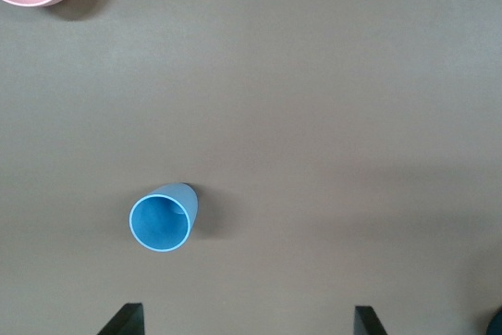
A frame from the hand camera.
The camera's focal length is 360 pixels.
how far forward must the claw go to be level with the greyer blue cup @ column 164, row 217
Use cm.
37.5 centimeters
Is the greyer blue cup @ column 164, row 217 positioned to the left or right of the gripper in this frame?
left
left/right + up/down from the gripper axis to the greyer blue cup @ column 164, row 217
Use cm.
left: 15.4 centimeters; down: 3.4 centimeters
